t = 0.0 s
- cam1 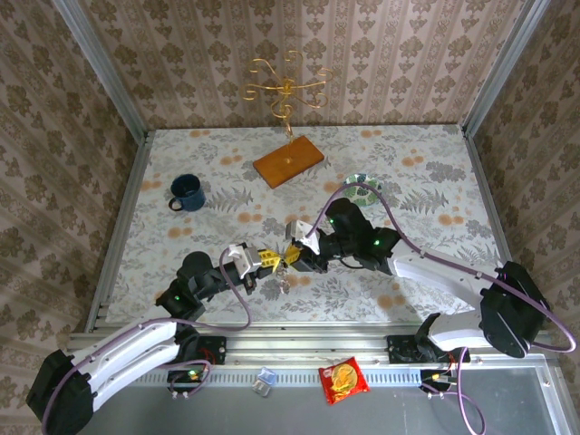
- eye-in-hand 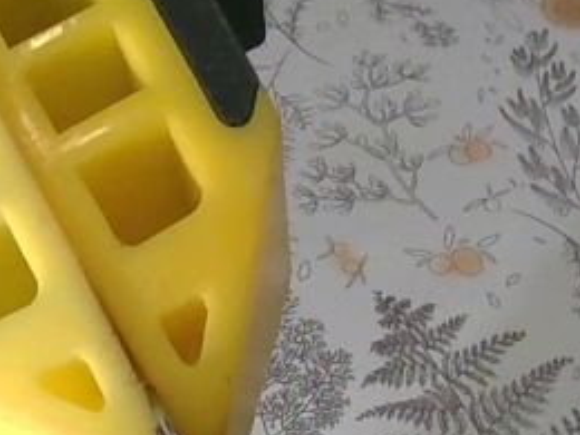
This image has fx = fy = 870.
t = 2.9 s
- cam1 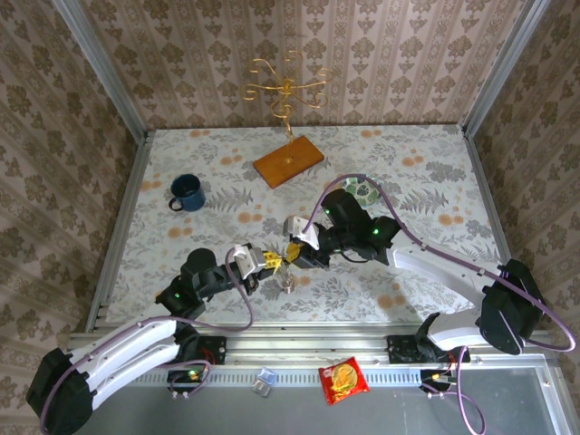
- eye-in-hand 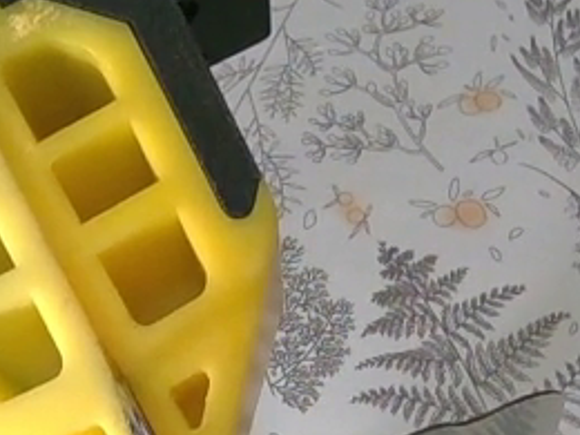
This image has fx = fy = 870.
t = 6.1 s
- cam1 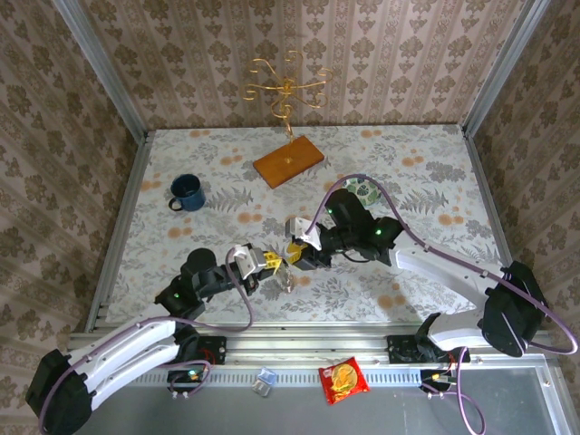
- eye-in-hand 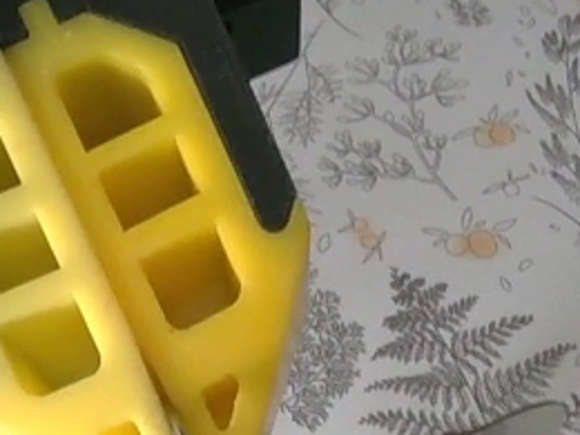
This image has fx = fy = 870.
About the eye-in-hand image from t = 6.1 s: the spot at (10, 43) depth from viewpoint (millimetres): 105
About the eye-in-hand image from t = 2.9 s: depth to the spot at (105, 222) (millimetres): 99
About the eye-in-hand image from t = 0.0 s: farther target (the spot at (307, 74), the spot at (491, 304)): spot at (307, 74)
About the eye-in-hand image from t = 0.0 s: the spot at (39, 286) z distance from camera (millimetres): 83
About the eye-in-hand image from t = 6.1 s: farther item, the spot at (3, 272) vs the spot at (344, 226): spot at (344, 226)
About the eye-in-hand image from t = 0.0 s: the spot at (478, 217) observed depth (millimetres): 349
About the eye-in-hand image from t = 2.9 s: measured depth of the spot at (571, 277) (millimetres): 323
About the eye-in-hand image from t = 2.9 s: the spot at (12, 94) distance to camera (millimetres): 101
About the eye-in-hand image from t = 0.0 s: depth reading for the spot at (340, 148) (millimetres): 375
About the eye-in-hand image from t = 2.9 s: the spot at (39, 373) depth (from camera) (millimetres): 106
